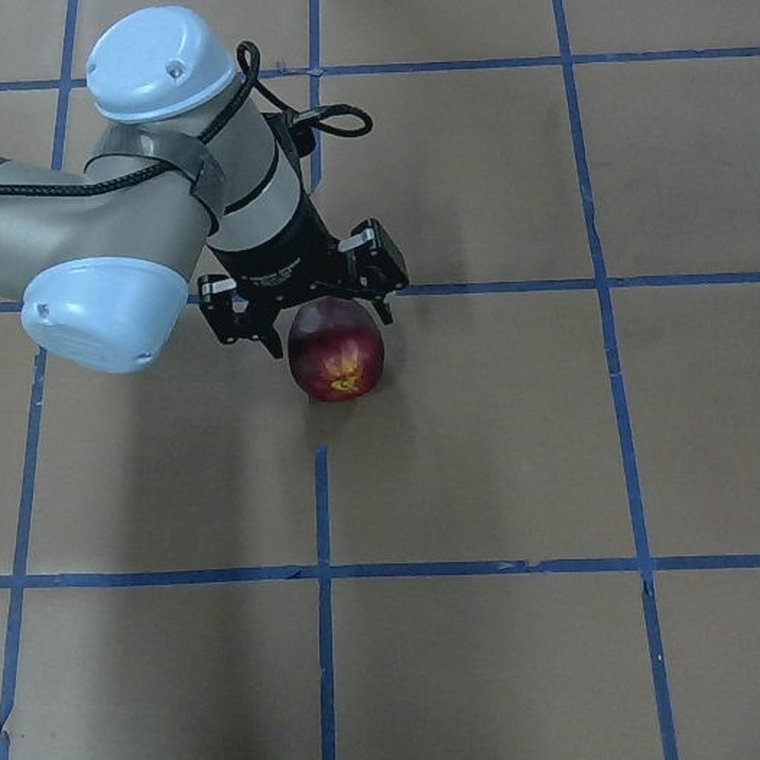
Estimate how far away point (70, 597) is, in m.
0.788
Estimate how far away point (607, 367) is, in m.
0.840
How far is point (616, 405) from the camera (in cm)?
83.0
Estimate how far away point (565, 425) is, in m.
0.827
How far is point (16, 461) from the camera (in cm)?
83.4
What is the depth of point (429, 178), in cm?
92.9
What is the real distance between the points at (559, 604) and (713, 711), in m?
0.126
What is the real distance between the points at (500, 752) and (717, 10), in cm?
71.4
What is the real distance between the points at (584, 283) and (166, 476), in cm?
39.2
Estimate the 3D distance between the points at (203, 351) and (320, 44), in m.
0.341
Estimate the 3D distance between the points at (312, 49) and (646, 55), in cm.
32.0
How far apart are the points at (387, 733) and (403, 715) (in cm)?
1.7
